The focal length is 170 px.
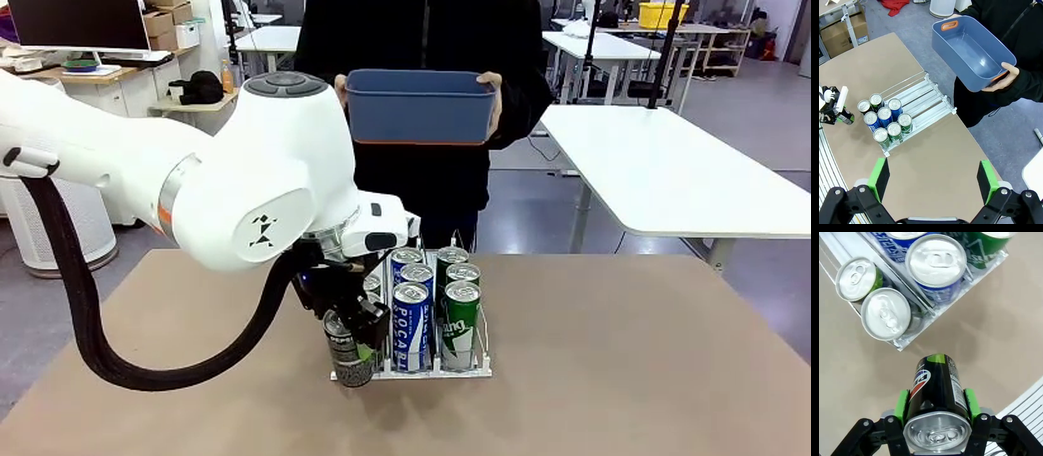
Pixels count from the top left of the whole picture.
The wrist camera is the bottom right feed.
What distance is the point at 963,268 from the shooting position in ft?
0.445

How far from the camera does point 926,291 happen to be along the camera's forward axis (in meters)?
0.174

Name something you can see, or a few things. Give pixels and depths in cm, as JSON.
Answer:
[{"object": "white dispenser", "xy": [927, 320], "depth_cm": 27.7}, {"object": "black can", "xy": [935, 393], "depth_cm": 12.0}]

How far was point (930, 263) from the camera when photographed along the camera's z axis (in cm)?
13.6

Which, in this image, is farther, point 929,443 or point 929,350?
point 929,350

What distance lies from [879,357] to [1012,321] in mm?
248

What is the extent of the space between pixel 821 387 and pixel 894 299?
0.303m

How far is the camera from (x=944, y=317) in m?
0.280

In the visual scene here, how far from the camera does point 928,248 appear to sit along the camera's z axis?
13.3cm

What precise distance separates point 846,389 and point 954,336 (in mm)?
244

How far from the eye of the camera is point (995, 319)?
0.895ft

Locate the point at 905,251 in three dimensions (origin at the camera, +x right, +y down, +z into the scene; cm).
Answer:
(-2.8, -9.9, 16.0)

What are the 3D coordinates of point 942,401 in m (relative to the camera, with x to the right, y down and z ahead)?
(0.008, 0.040, 0.111)

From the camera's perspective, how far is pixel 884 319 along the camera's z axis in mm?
163

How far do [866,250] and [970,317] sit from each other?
235mm

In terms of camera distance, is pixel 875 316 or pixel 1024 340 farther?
pixel 1024 340

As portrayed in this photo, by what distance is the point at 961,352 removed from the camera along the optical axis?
0.932ft

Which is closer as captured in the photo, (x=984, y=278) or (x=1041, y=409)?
(x=984, y=278)
